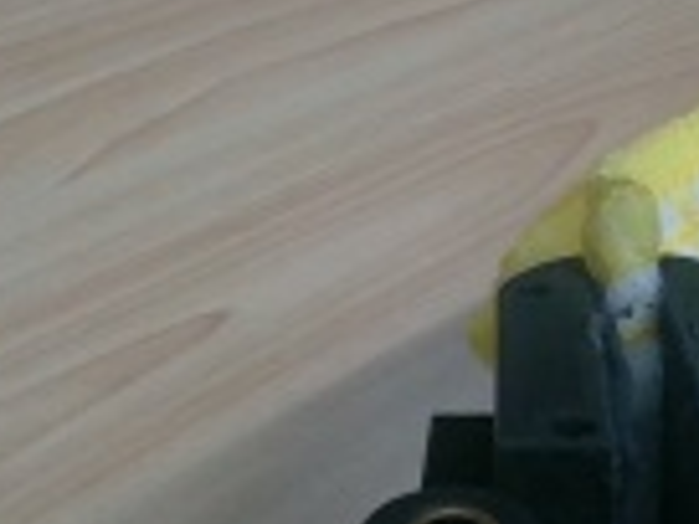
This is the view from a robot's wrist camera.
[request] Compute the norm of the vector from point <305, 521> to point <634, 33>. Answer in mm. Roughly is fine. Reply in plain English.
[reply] I'd say 157 millimeters.
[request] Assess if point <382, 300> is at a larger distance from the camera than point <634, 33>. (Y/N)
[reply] N
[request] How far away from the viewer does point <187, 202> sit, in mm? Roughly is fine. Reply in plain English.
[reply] Roughly 239 millimeters from the viewpoint.
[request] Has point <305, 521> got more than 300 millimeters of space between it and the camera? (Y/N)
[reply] N
